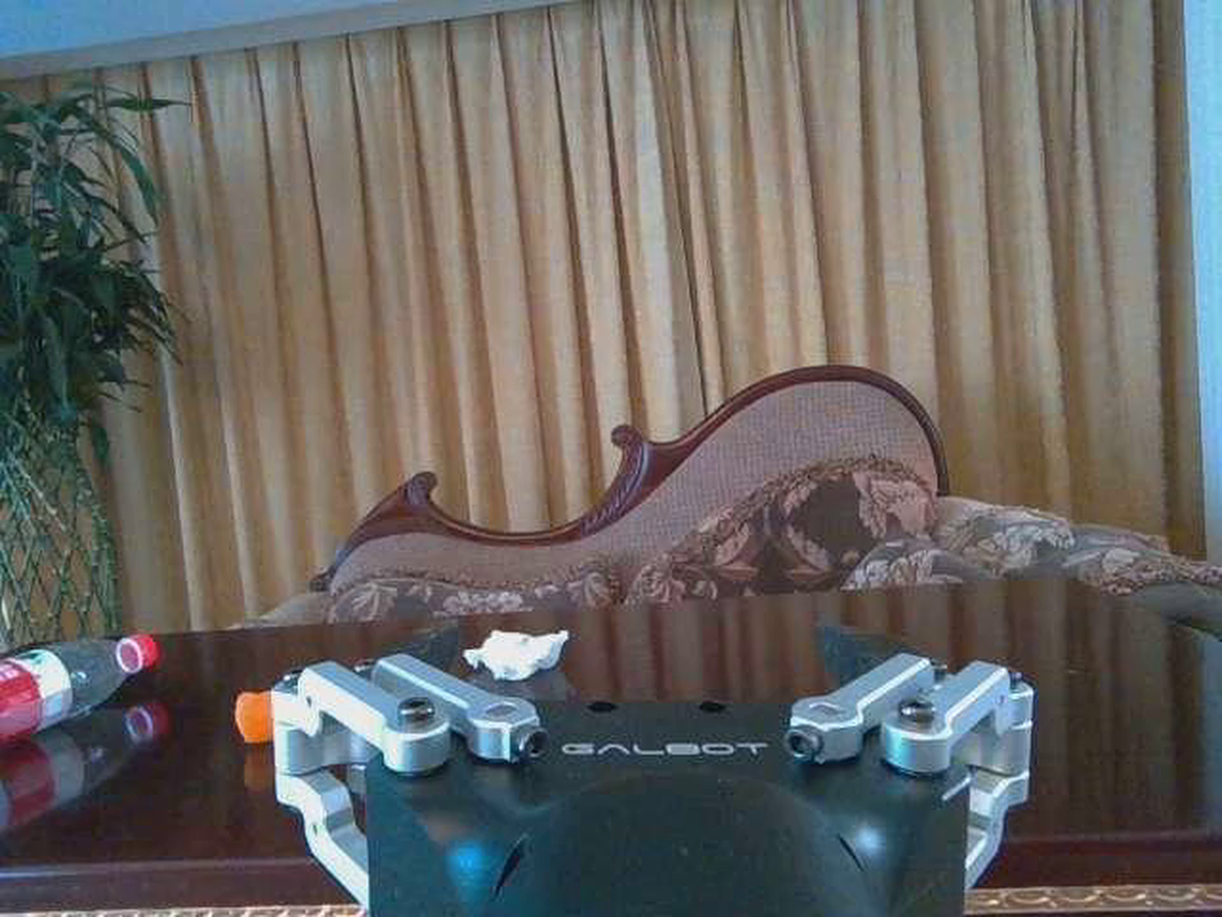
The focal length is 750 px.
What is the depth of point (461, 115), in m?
2.486
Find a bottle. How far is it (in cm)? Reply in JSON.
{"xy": [52, 682], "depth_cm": 58.3}
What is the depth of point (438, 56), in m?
2.478
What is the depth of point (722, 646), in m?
0.644
